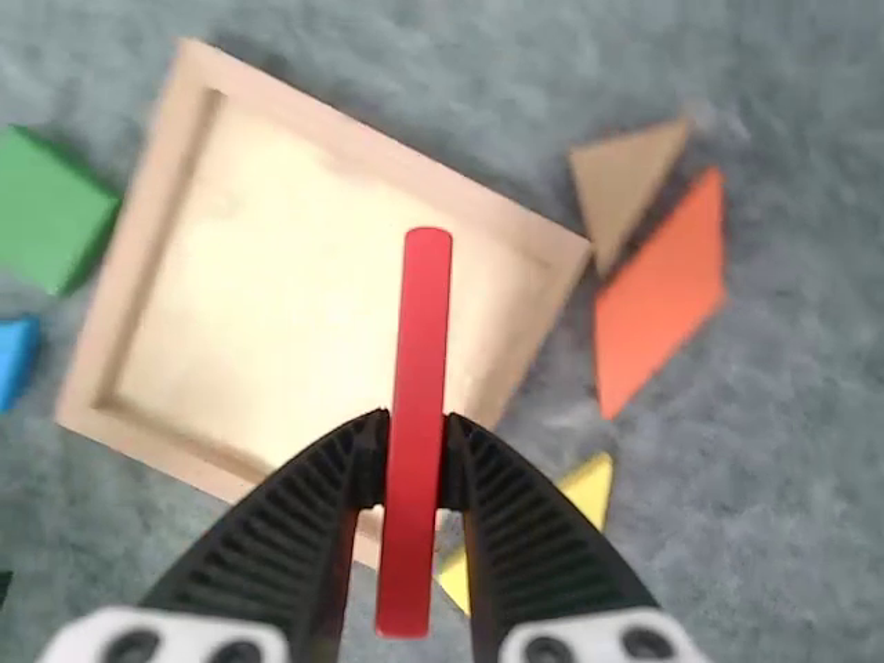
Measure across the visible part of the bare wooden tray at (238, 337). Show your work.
Physical span ≈ 12.4 cm
Opposite edges: (119, 227), (498, 416)
Apparent span = √((498 - 119)² + (416 - 227)²) = 424 px
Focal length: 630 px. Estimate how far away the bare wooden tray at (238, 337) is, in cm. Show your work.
Depth = focal length · physical span / apparent span = 630 · 12.4 / 424 = 18.4 cm
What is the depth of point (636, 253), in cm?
18.4
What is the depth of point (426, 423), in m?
0.111
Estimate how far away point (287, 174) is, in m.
0.179
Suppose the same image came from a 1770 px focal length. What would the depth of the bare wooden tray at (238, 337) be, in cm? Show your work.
Depth = focal length · physical span / apparent span = 1770 · 12.4 / 424 = 51.8 cm
